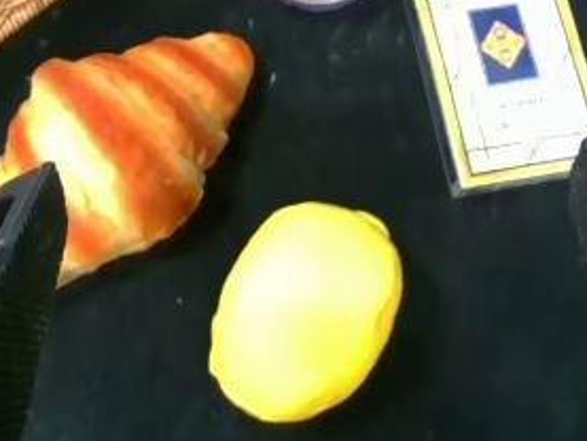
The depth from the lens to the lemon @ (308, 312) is 21.9 cm.
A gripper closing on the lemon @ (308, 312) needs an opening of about 5.7 cm.
